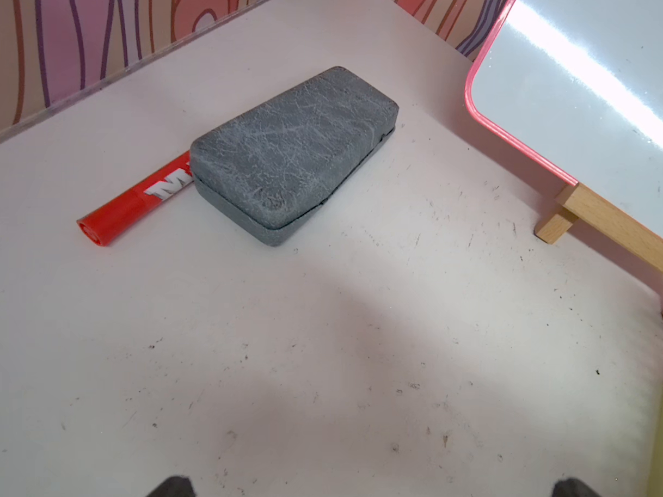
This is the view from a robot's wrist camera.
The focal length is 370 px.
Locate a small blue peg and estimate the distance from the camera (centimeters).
I don't see any small blue peg in this image.

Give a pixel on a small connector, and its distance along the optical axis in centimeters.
I can't tell, because I don't see any small connector.

